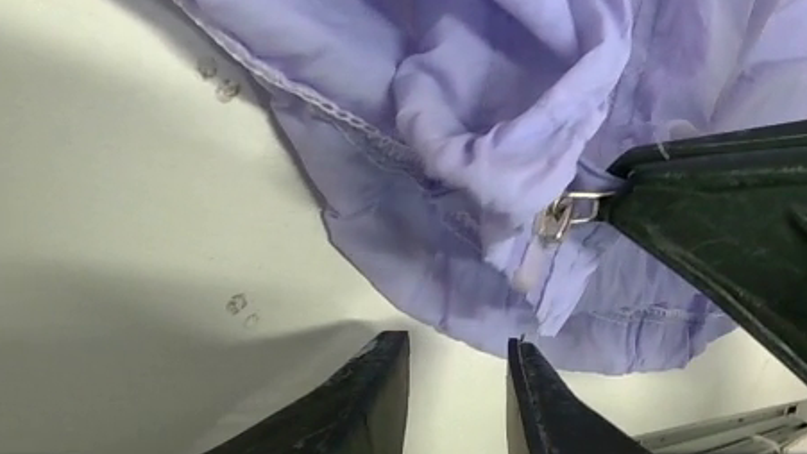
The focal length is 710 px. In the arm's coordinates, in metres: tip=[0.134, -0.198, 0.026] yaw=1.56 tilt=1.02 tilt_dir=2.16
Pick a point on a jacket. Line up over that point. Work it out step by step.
Jacket: at (500, 0)
Going straight down, the gripper lands at: (377, 324)
Gap right in the picture ≈ 0.000 m
Gap up in the picture ≈ 0.070 m
Picture right, in the arm's axes = (cos(yaw), sin(yaw)) = (cos(1.56), sin(1.56)) = (0.011, 1.000)
Picture up, in the arm's axes = (-sin(yaw), cos(yaw)) = (-1.000, 0.011)
Move = gap right · picture right + gap up · picture up = 0.000 · (0.011, 1.000) + 0.070 · (-1.000, 0.011) = (-0.070, 0.001) m
Goal = tip + move = (0.134, -0.198) + (-0.070, 0.001) = (0.064, -0.197) m
Length of the move = √((-0.070)² + 0.001²) = 0.070 m
Lined up before moving (within 0.02 m)? 0.070 ≥ 0.02, so no
